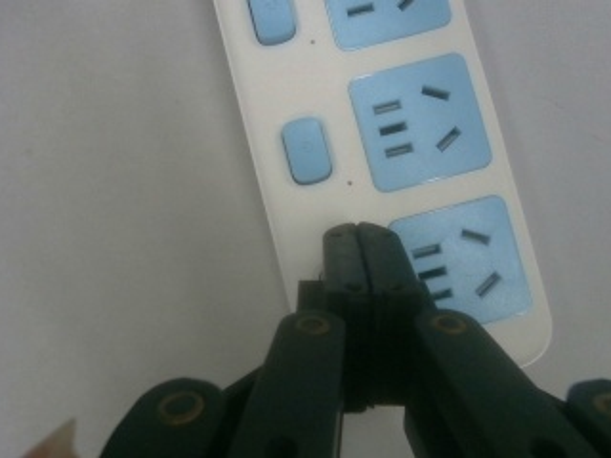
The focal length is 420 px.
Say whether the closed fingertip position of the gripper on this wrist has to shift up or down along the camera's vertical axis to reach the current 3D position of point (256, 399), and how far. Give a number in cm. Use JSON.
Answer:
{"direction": "down", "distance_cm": 1.6}

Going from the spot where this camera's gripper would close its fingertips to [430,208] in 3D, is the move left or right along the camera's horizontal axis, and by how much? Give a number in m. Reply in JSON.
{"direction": "right", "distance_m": 0.022}

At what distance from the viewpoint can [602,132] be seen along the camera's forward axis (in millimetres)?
141

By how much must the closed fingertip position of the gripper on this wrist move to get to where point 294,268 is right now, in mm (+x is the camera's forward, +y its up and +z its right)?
(5, -5, -16)

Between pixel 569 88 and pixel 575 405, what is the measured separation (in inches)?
5.01

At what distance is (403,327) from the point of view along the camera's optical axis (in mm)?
77

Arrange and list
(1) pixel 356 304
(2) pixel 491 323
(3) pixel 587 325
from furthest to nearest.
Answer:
(3) pixel 587 325, (2) pixel 491 323, (1) pixel 356 304

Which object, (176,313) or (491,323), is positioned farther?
(176,313)

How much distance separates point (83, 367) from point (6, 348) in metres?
0.028

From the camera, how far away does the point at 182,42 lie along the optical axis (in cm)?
14.9

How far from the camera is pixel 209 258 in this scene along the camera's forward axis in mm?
146

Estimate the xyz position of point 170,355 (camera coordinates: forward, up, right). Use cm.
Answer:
(14.6, -4.4, -4.7)

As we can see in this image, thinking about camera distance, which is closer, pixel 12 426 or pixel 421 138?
pixel 421 138

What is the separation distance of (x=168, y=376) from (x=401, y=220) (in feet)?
0.318

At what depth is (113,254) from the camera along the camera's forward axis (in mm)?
148

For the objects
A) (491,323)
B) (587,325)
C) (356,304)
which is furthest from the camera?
(587,325)

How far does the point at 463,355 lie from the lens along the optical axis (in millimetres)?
63

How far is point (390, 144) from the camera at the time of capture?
4.55 inches

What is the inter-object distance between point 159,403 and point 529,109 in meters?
0.146

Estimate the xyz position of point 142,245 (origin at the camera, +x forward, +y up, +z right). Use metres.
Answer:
(0.147, -0.006, -0.057)

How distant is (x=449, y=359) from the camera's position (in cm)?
6.2

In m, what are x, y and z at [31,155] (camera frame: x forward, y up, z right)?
(0.150, 0.026, -0.097)

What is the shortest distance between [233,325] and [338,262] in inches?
2.93

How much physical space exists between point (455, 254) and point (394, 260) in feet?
0.128

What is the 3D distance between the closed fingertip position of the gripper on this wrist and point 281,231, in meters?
0.021

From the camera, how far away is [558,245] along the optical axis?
0.141 metres

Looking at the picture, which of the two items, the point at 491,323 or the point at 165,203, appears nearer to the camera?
the point at 491,323
